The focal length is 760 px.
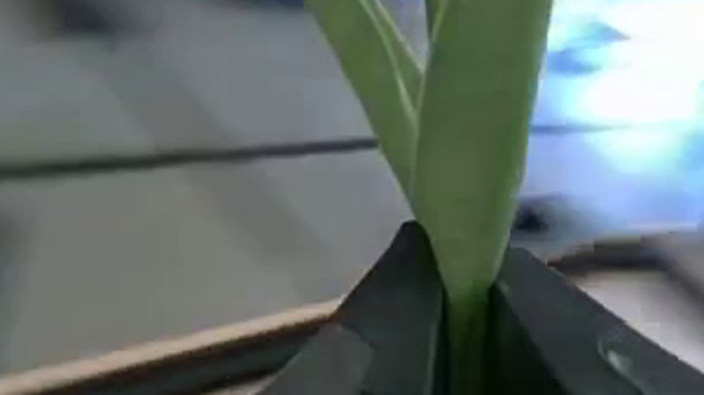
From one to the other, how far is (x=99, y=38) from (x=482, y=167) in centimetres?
291.1

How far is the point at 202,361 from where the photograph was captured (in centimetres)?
44.3

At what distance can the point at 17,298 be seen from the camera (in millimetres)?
1778

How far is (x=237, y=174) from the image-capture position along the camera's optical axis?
2.462 m

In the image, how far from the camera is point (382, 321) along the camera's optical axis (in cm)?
7.6

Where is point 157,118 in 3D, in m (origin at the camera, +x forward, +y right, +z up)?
(2.508, -0.636, 0.265)

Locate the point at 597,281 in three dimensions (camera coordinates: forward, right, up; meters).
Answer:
(0.714, 0.233, -0.079)

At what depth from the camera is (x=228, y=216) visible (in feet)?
7.356

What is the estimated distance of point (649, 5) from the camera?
11.406 feet

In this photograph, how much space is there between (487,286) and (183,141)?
95.77 inches

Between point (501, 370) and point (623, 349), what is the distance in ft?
0.052

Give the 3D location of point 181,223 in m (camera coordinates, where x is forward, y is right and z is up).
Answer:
(2.139, -0.471, -0.067)

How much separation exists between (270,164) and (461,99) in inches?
97.92

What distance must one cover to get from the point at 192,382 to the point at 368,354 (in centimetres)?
38.0

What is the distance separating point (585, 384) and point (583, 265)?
68.3 centimetres

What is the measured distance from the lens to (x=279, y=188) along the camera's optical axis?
8.041ft

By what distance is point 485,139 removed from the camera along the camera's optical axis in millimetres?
90

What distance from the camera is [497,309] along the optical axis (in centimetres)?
8.3
